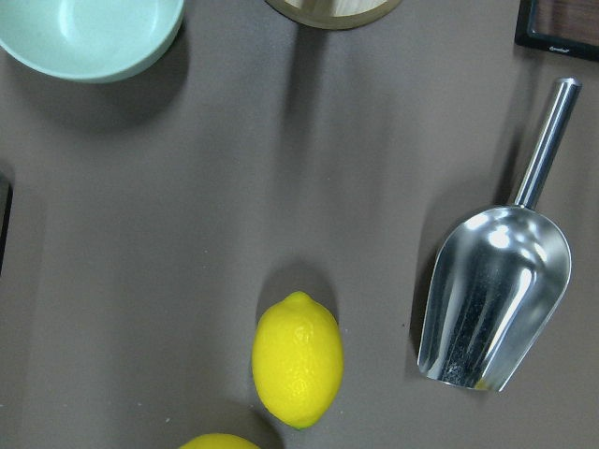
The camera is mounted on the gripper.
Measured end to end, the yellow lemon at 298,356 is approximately 3.5 inches.
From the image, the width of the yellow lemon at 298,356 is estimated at 2.4 inches.
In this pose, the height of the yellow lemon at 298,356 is 2.5 inches.
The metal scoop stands 2.3 inches high.
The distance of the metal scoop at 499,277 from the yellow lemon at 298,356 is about 6.4 inches.
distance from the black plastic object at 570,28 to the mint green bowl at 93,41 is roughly 14.8 inches
